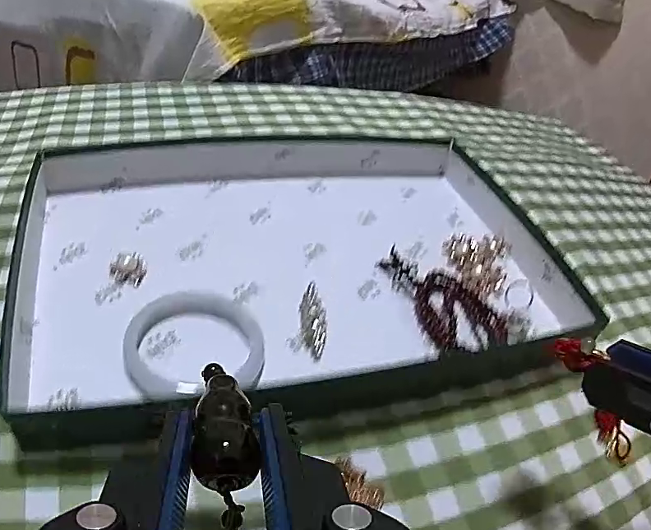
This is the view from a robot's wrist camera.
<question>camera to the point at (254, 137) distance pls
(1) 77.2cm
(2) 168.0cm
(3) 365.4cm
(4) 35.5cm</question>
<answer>4</answer>
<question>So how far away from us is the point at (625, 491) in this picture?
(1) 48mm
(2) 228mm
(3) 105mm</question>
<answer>2</answer>
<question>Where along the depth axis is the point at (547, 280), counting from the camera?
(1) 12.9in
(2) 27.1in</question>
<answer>1</answer>
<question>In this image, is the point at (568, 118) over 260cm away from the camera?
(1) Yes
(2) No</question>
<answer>2</answer>
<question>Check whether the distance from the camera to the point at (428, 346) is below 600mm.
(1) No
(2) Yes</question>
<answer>2</answer>
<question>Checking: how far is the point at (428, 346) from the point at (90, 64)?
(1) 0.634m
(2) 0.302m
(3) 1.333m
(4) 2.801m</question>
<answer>1</answer>
